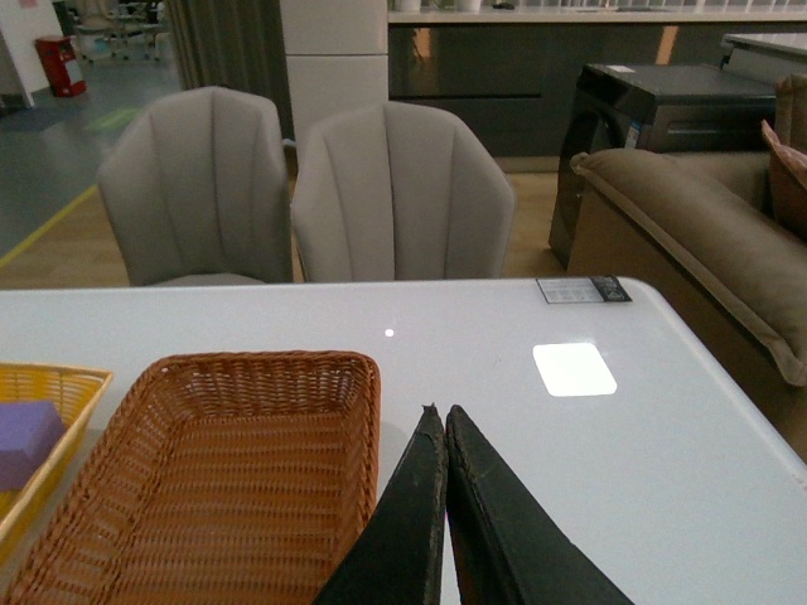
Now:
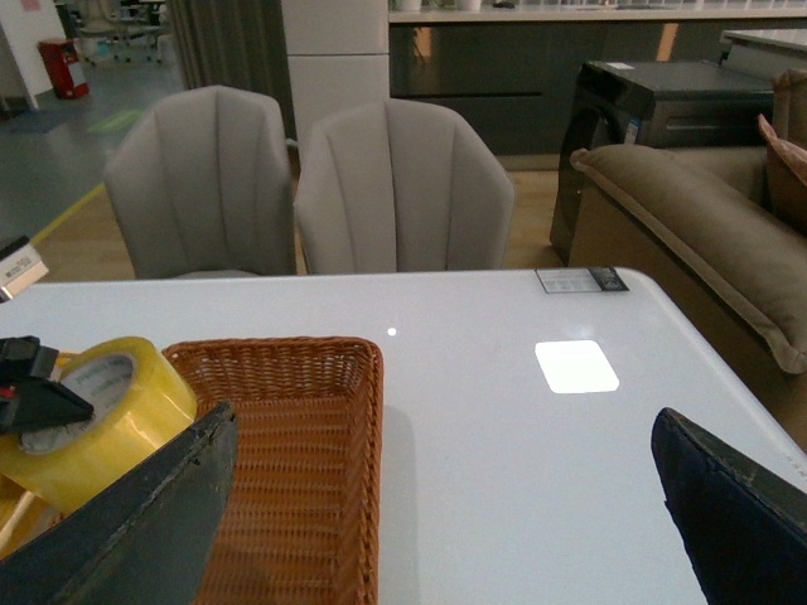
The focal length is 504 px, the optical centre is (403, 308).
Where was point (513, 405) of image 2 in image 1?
[514, 421]
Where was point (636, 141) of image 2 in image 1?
[636, 145]
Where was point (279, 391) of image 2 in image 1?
[272, 406]
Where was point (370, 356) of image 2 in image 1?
[366, 371]
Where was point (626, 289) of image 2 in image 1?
[628, 299]
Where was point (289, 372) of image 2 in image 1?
[283, 387]
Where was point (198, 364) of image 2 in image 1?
[189, 379]
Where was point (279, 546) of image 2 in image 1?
[270, 574]
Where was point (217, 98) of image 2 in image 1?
[213, 100]
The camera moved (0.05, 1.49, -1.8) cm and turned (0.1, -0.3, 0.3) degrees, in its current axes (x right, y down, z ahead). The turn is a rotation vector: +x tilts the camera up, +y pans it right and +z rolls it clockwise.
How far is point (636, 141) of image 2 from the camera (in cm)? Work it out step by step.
In image 1: (636, 145)
Lens distortion: small
Without the rotation = (636, 145) rotated by (-0.1, 0.3, -0.3) degrees = (638, 144)
Shift in y = 144 - 141 = 3 px, too small to triangulate
Estimated depth: about 157.9 cm
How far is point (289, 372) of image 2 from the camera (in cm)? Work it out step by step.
In image 1: (283, 387)
Lens distortion: small
Without the rotation = (283, 387) rotated by (-0.1, 0.3, -0.3) degrees = (286, 388)
Shift in y = 388 - 372 = 16 px
Pixels from centre = 388 - 308 = 80 px
Depth = (focal length * move down - pixels from centre * move ahead) / shift = (504 * 1.49 - 80 * (-1.8)) / 16 = (750.96 - (-144)) / 16 = 894.96 / 16 = 55.9 cm
